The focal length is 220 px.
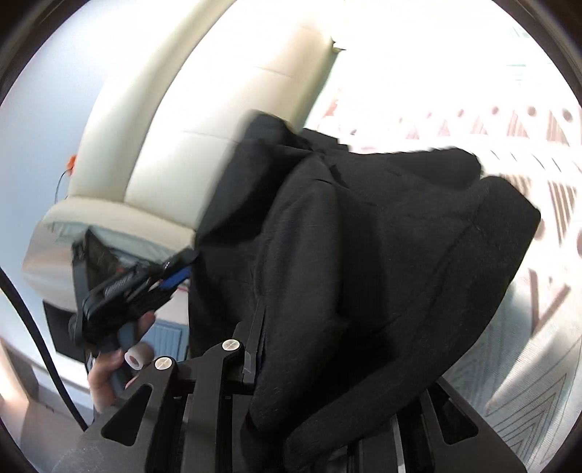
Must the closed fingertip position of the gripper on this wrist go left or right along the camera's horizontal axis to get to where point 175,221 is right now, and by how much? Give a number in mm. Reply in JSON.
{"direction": "left", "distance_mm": 321}

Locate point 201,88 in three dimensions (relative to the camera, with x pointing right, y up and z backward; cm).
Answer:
(-26.0, 48.5, -52.9)

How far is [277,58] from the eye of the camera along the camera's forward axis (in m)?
0.54

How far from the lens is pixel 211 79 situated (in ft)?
1.73

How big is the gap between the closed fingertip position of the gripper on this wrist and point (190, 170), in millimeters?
578

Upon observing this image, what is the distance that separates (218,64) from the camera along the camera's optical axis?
519 mm

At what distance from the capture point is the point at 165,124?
538 mm

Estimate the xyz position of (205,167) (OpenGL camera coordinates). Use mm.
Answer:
(-227, 223, -578)

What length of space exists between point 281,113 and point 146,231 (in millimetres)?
524

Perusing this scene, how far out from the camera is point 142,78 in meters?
0.46

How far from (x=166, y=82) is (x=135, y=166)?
0.947ft

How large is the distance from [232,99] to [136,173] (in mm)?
366

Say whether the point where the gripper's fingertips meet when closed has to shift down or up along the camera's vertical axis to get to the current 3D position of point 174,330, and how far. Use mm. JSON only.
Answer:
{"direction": "down", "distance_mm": 171}

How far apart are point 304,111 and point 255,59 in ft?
0.80

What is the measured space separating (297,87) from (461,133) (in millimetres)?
535

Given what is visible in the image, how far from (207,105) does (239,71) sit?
155 mm

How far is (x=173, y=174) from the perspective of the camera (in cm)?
56.7

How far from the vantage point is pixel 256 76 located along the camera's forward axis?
54.5 cm

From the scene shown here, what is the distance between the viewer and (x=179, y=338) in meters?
0.50

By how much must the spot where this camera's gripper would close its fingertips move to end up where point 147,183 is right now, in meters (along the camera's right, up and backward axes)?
(-0.416, 0.229, -0.434)

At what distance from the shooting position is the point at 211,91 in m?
0.53

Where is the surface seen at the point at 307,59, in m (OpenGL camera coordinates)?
(0.072, 0.631, -0.562)
